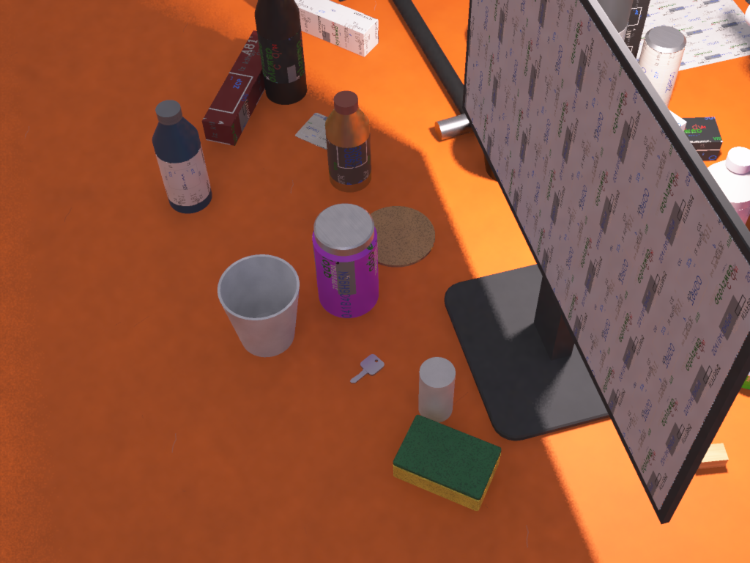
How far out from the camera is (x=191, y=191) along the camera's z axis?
1.258 m

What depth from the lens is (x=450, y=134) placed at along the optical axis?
1346mm

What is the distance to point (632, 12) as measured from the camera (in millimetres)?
1320

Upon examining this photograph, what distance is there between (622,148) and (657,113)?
0.072 metres

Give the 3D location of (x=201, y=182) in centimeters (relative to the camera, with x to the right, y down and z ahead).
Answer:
(-22.2, -12.6, 125.8)

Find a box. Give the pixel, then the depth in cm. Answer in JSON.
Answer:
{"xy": [339, 25], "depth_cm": 144.8}

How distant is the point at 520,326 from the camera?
1.160 meters

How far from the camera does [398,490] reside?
1049 millimetres

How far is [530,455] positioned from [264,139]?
0.584 metres

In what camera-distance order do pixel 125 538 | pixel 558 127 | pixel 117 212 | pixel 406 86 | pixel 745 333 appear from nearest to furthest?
pixel 745 333 < pixel 558 127 < pixel 125 538 < pixel 117 212 < pixel 406 86

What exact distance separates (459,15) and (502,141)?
505mm

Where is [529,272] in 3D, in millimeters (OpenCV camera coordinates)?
(188, -11, 1207)

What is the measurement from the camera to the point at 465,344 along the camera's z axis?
45.14 inches

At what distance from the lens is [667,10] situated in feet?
4.977

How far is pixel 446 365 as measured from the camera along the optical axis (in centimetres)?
105.3

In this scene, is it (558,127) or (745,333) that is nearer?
(745,333)

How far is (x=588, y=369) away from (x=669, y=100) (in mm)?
523

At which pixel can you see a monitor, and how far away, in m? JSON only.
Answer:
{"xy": [600, 248], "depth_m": 0.880}

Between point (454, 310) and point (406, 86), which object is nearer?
point (454, 310)
